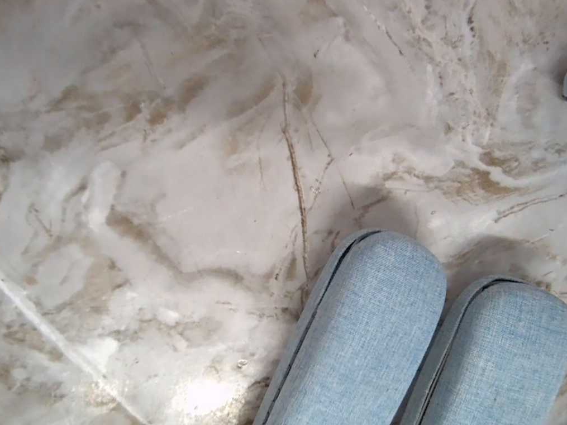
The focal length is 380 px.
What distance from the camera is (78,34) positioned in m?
0.162

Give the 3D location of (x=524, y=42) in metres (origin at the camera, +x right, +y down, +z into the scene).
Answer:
(0.115, -0.074, 0.199)

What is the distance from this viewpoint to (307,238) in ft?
0.619

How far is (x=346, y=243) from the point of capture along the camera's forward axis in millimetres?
173

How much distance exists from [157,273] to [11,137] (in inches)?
3.19

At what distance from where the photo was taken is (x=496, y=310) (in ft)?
0.587

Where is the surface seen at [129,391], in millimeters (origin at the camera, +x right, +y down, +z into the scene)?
(-79, 86, 179)

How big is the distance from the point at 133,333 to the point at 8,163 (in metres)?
0.089

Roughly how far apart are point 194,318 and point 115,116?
0.094 meters

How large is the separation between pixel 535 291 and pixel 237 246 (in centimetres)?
14.6

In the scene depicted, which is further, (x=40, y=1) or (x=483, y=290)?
(x=483, y=290)

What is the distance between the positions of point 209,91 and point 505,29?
0.468 feet

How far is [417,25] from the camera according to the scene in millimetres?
188

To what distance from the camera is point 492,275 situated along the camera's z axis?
0.192 metres

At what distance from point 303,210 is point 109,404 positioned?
13.5 centimetres

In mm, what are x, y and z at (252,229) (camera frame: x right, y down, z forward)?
(-15, 9, 183)

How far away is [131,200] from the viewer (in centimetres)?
17.1

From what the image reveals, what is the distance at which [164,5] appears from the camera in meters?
0.167

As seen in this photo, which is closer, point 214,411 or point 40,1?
point 40,1

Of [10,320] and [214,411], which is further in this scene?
[214,411]

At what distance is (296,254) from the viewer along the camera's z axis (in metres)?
0.189
